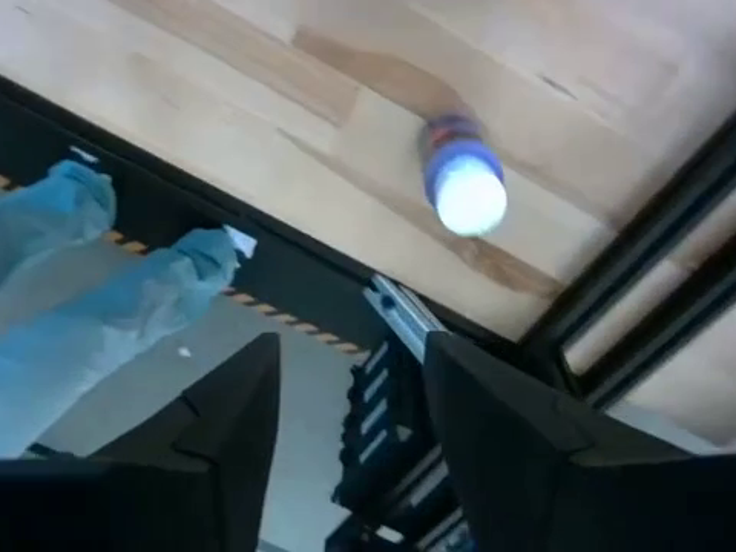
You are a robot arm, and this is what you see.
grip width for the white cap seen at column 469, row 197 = 30 millimetres
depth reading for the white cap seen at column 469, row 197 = 188 millimetres
